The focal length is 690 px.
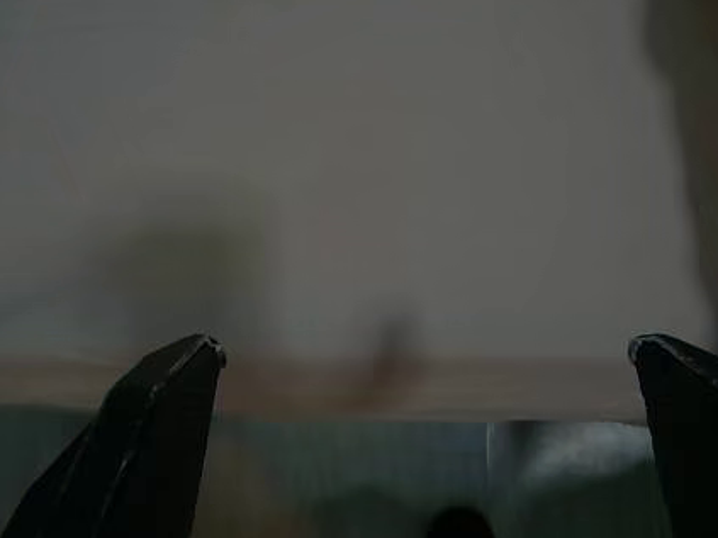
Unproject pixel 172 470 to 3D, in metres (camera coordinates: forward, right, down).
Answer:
(0.088, -0.024, 0.026)

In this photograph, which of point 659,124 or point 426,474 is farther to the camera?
point 426,474

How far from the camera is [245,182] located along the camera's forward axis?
26.2 cm

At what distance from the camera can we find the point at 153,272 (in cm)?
26.3

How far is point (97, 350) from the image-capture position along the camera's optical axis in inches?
10.50

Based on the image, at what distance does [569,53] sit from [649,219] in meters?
0.067

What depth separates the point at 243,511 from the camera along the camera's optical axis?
71.8 cm

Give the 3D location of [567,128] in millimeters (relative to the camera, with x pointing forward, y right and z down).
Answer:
(245, 74, -50)

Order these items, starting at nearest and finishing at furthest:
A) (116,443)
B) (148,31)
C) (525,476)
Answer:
(116,443) < (148,31) < (525,476)

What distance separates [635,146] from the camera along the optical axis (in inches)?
9.43

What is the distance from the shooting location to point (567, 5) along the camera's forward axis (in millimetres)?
252

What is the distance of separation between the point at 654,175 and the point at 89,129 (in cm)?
21.4

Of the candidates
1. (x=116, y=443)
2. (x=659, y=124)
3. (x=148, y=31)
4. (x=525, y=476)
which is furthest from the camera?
(x=525, y=476)

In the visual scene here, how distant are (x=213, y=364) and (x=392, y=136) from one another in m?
0.163

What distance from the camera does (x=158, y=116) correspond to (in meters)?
0.274

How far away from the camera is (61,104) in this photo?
282 mm

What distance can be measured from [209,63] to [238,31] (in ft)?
0.056

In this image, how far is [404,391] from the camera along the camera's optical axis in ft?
0.827

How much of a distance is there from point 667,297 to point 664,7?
10.4 centimetres

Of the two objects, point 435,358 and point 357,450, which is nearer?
point 435,358

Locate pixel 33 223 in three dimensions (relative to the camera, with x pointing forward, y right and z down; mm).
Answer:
(277, -129, -18)

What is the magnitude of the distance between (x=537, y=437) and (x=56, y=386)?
0.189m
